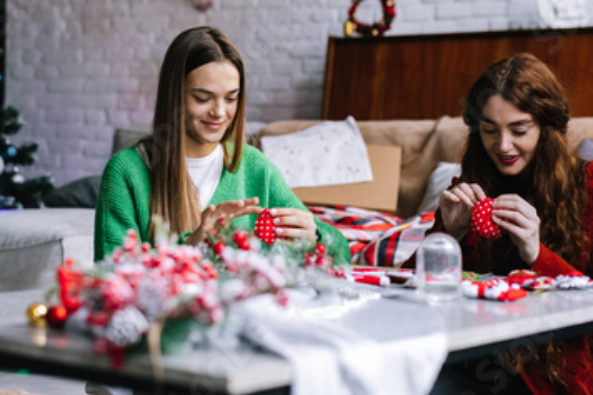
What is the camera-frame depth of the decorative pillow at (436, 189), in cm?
367.9
